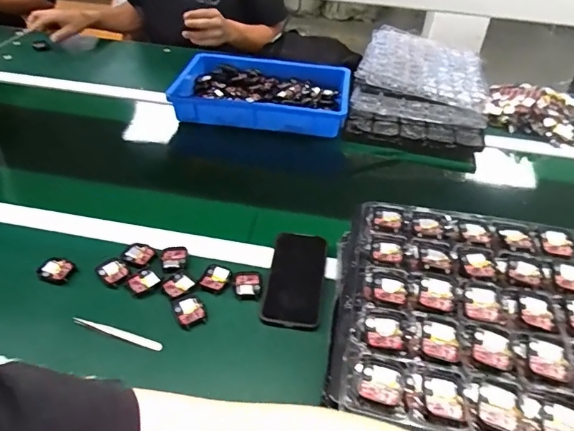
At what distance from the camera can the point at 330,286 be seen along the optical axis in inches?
25.59

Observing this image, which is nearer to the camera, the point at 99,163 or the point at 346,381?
the point at 346,381

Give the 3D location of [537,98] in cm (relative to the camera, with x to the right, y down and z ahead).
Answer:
(53.4, -25.0, 97.7)

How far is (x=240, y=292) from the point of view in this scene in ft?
2.083

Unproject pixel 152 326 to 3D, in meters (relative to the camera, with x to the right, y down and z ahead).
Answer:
(-0.172, 0.142, 0.587)

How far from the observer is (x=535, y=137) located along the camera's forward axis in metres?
0.989

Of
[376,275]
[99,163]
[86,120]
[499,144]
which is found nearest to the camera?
[376,275]

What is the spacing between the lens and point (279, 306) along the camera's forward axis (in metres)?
0.614

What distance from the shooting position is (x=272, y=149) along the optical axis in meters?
1.040

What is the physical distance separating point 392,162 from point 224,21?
0.598m

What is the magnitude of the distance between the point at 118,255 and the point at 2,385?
45.3 cm

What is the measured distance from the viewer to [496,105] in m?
1.021

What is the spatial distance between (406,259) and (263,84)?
707mm

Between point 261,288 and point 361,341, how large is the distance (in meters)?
0.223

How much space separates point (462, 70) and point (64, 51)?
1.132m

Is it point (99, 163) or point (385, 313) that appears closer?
point (385, 313)

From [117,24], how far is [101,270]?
1.243 m

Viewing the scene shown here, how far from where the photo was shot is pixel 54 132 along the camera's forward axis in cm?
116.7

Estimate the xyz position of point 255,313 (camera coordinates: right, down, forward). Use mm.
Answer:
(-42, 129, 610)

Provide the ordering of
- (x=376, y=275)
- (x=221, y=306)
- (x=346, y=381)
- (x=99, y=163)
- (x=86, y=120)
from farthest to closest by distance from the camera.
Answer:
(x=99, y=163), (x=86, y=120), (x=221, y=306), (x=376, y=275), (x=346, y=381)

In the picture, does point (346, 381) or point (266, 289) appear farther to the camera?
point (266, 289)

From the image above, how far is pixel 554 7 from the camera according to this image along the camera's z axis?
0.434 meters

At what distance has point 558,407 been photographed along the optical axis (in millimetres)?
398
